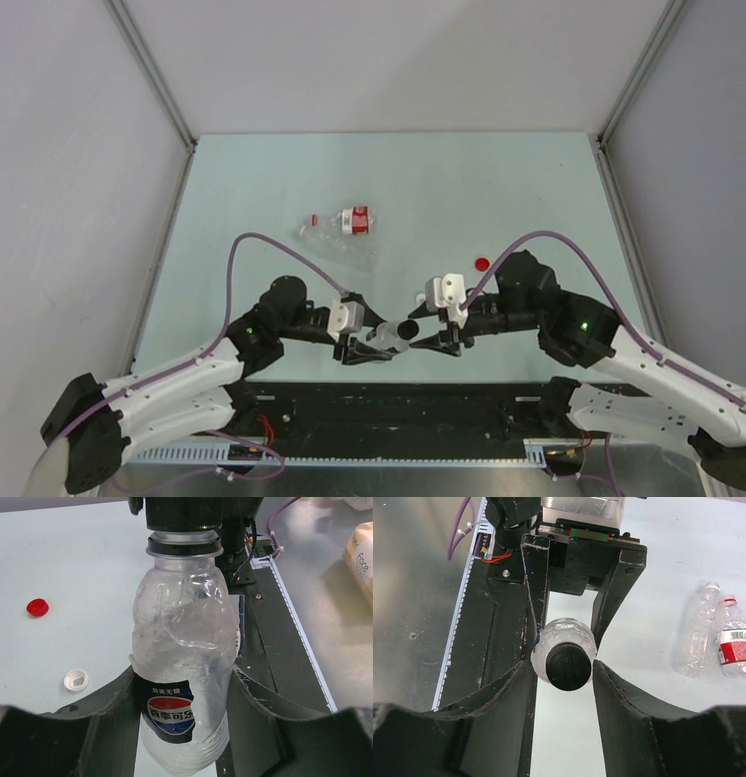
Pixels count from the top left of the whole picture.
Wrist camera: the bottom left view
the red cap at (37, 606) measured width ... 3.3cm
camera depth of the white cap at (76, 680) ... 32.2cm
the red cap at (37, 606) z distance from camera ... 38.5cm
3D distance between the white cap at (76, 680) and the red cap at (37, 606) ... 16.3cm
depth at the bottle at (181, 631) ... 9.4cm
